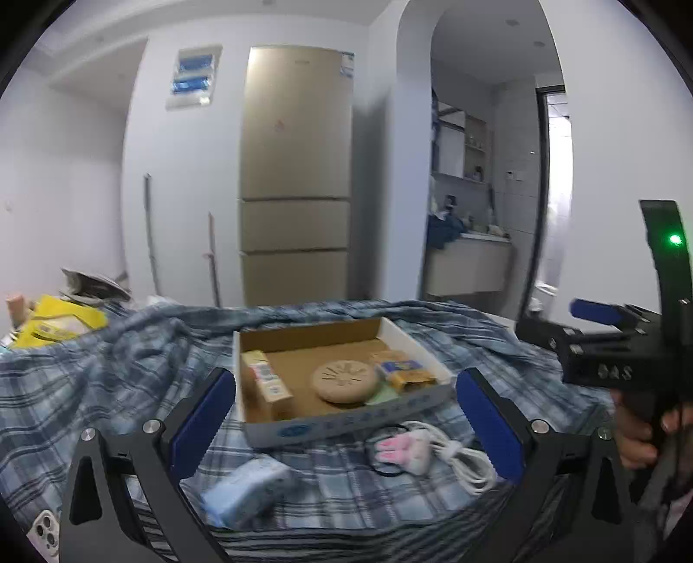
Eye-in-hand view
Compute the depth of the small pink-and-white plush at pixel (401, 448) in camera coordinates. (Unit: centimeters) 20.4 centimeters
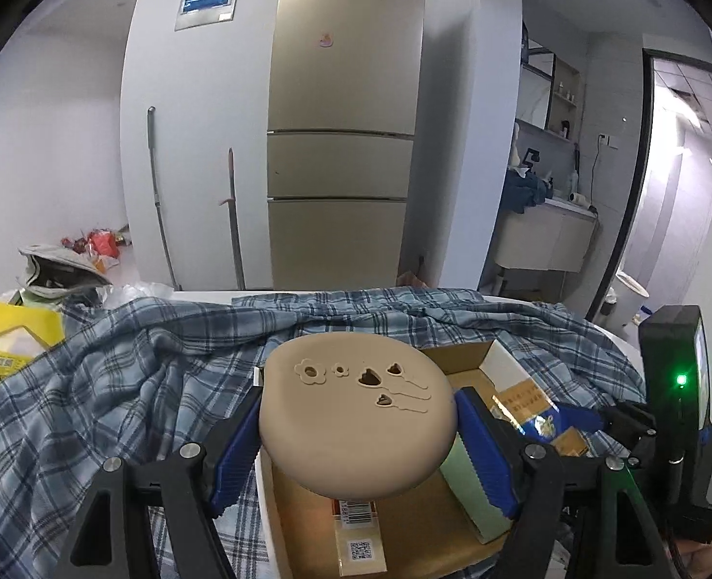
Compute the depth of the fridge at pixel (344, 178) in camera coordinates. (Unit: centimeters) 102.0 centimeters
